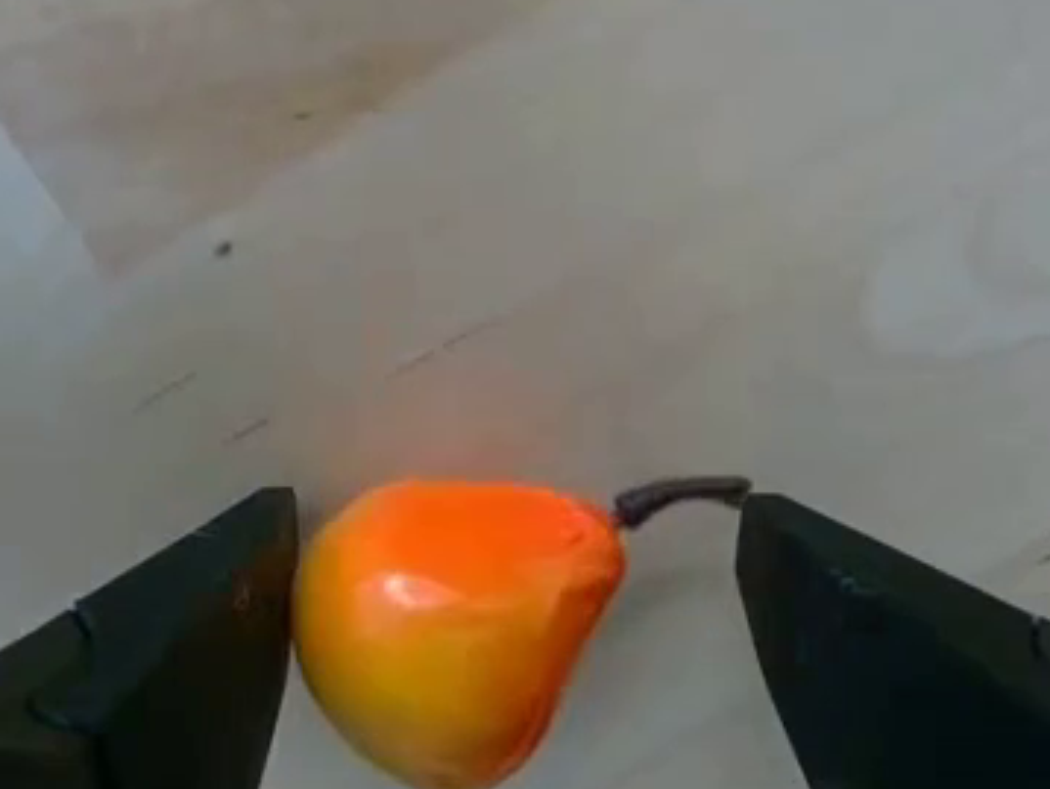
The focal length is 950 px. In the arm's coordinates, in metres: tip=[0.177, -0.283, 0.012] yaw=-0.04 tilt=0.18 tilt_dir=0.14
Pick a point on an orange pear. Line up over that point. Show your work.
Orange pear: pixel (450, 632)
Spot straight below the gripper: (512, 541)
Offset right in the image ≈ -0.012 m
Offset up in the image ≈ 0.003 m
Image right, in the arm's axes = (cos(yaw), sin(yaw)) = (cos(-0.04), sin(-0.04)) = (0.999, -0.040)
Image up, in the arm's axes = (-sin(yaw), cos(yaw)) = (0.040, 0.999)
Move = offset right × image right + offset up × image up = -0.012 × (0.999, -0.040) + 0.003 × (0.040, 0.999) = (-0.012, 0.003) m
Goal = tip + move = (0.177, -0.283) + (-0.012, 0.003) = (0.165, -0.280) m
Distance to move = √((-0.012)² + 0.003²) = 0.012 m
Lined up to begin with (within 0.02 m)? 0.012 < 0.02, so yes
